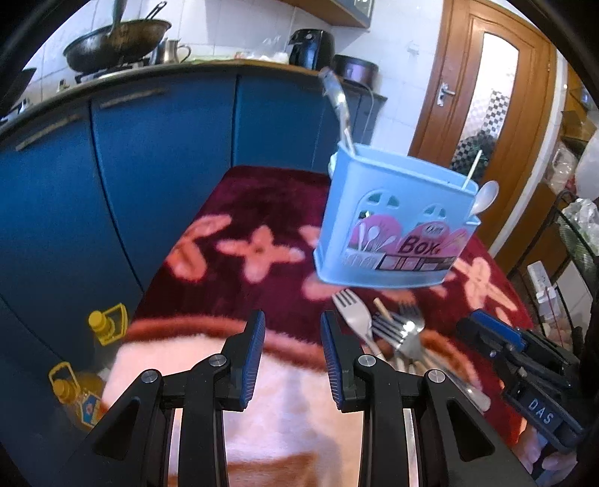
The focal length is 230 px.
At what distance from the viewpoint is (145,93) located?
30.5 centimetres

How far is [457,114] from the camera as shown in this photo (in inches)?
39.11

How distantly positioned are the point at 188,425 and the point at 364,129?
156.9cm

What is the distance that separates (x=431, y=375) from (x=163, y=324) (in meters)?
0.199

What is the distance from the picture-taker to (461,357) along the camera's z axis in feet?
0.606

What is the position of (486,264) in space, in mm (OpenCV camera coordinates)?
(369, 16, 334)

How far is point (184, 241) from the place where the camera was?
26.8 centimetres

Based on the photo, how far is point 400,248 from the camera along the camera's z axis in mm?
221

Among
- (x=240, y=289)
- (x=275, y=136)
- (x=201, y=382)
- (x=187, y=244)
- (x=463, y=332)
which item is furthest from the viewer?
(x=275, y=136)

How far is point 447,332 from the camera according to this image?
20.8 centimetres

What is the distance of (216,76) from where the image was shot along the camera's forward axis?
0.415 m

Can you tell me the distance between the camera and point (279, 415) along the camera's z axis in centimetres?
13.8

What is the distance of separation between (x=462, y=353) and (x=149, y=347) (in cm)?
31.0

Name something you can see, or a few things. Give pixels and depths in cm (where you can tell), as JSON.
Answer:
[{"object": "wooden door", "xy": [486, 94]}, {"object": "light blue utensil box", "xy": [397, 224], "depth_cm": 20.0}]

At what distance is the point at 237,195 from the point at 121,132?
0.303m

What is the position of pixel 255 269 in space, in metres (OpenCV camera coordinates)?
(-0.043, 0.015, 0.250)

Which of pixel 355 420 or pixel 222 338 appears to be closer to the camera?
pixel 355 420

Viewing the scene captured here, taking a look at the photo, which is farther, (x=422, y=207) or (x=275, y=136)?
(x=275, y=136)
